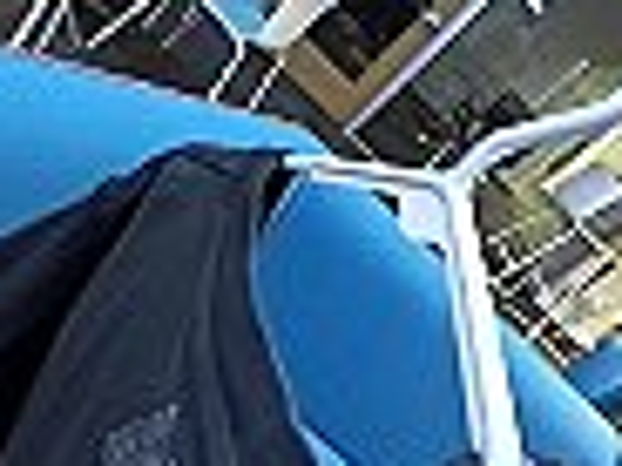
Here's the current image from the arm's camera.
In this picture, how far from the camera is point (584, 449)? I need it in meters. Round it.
Roughly 0.92 meters
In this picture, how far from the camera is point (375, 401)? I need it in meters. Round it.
Roughly 0.93 meters
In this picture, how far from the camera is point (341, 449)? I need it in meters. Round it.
Roughly 0.97 meters
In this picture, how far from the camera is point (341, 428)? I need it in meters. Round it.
Roughly 0.96 meters
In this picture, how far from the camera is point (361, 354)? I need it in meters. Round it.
Roughly 0.92 meters
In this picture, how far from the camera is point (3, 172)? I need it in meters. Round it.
Roughly 0.52 meters
